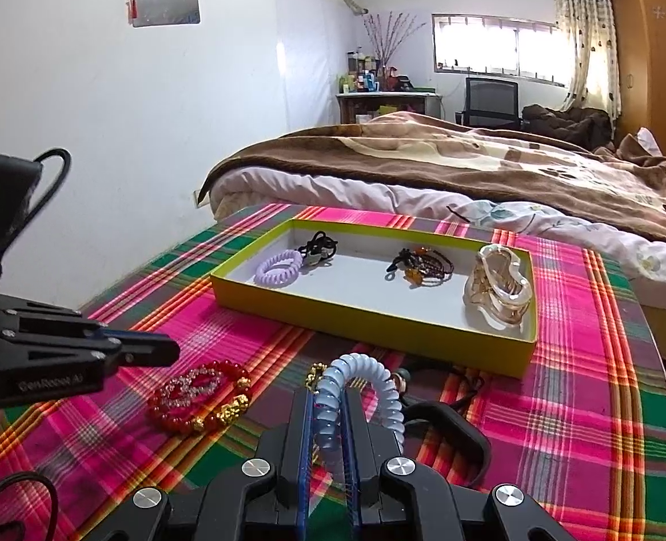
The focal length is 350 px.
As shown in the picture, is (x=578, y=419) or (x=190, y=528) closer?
(x=190, y=528)

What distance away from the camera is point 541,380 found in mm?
214

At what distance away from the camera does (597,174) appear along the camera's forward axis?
3.387ft

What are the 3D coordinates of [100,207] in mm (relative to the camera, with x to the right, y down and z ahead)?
(-949, -290, 1212)

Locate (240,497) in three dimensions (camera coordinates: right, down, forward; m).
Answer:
(-0.020, 0.049, 0.064)

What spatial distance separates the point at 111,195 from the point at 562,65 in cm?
313.3

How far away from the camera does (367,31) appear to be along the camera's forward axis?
258.1cm

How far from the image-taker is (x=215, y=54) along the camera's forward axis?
4.986 ft

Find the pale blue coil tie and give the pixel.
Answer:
[366,384]

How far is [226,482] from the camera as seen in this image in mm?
68

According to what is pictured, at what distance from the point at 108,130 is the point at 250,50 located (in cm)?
99.1

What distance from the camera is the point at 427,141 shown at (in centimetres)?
112.6

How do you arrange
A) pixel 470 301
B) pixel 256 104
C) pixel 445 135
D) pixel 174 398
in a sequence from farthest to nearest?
1. pixel 256 104
2. pixel 445 135
3. pixel 470 301
4. pixel 174 398

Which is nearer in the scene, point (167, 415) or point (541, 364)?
point (167, 415)

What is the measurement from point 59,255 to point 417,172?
131.2cm

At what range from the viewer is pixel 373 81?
2.572 meters

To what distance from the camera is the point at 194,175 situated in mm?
1613

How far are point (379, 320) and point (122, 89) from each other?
1.524 meters
